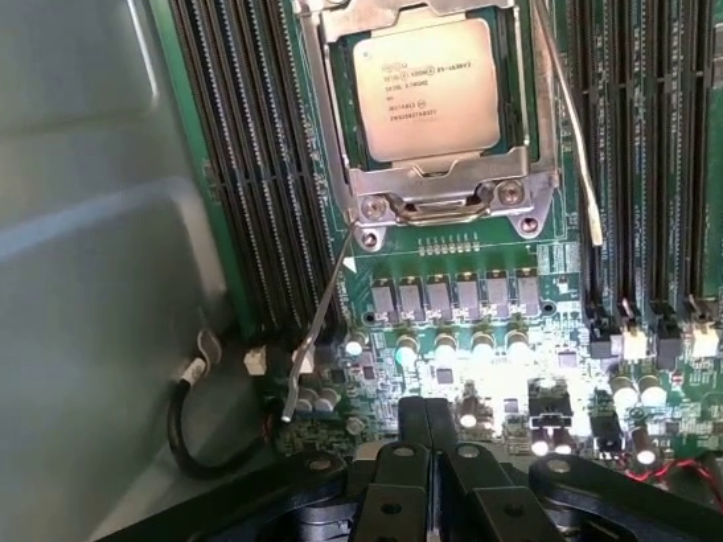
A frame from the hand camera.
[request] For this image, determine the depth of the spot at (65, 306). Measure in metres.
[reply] 0.143 metres
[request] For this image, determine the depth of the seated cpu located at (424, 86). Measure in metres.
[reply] 0.158 metres
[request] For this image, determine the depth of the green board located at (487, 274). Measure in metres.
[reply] 0.181 metres
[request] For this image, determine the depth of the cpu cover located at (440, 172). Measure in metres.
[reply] 0.168 metres
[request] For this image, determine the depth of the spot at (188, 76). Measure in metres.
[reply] 0.179 metres
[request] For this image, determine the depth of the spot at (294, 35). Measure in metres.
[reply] 0.169 metres
